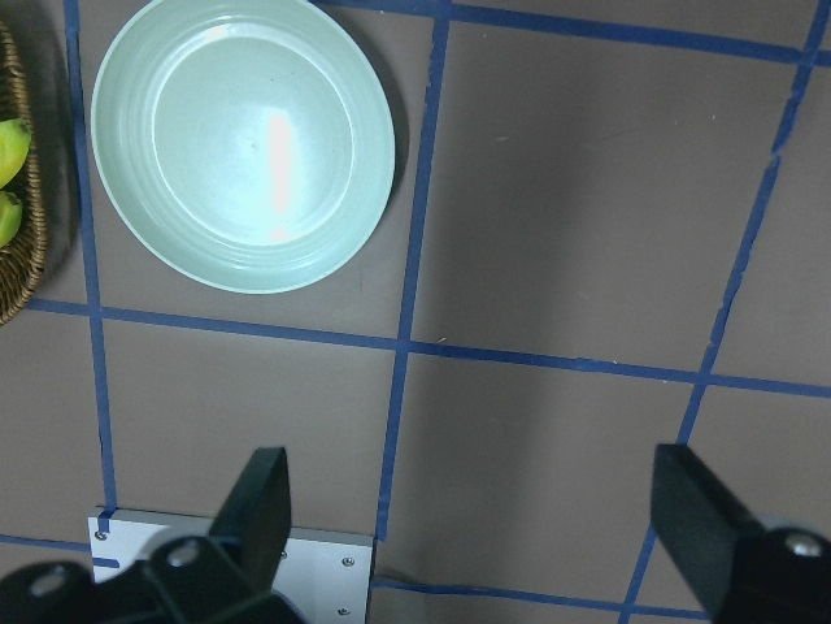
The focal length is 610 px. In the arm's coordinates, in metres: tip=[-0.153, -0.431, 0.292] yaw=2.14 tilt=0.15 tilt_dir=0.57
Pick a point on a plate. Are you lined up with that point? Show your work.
Plate: at (243, 143)
Where the gripper would land: (450, 219)
Gap right in the picture ≈ -0.140 m
Gap up in the picture ≈ 0.056 m
Picture right, in the arm's axes = (cos(yaw), sin(yaw)) = (cos(2.14), sin(2.14)) = (-0.539, 0.842)
Picture up, in the arm's axes = (-sin(yaw), cos(yaw)) = (-0.842, -0.539)
Move = gap right · picture right + gap up · picture up = -0.140 · (-0.539, 0.842) + 0.056 · (-0.842, -0.539) = (0.028, -0.148) m
Target = tip + move = (-0.153, -0.431) + (0.028, -0.148) = (-0.125, -0.579) m
Distance to move = √(0.028² + (-0.148)²) = 0.151 m
Lined up (within 0.02 m)? 0.151 ≥ 0.02, so no
